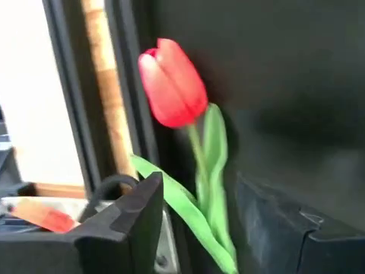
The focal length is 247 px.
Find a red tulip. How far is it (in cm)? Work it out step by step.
Location: (173, 84)
Opposite edges: (145, 91), (197, 73)
Apparent size = √((197 - 145)² + (91 - 73)²) = 55 px
Actual size ≈ 3.2 cm
Depth = focal length · actual size / apparent size = 247 · 3.2 / 55 = 14.4 cm
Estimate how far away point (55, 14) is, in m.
0.173
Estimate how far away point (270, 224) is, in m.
0.073
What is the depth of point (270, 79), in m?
0.139
